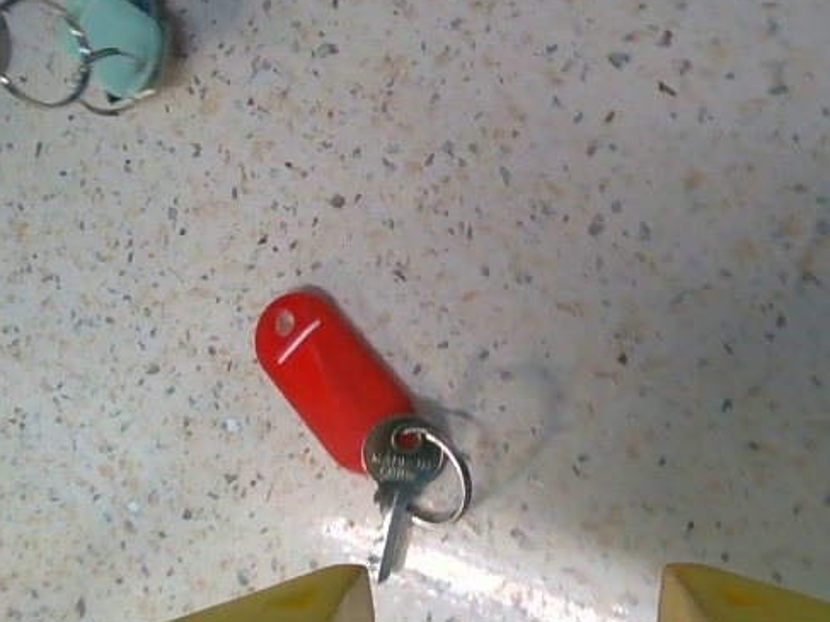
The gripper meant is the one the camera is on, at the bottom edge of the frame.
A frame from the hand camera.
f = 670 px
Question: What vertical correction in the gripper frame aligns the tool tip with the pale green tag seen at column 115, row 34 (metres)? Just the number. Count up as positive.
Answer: 0.070

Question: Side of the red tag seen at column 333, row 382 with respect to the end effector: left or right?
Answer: left

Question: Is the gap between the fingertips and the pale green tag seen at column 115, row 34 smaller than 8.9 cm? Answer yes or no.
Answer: no

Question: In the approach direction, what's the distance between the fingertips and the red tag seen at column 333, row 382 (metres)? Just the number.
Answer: 0.064

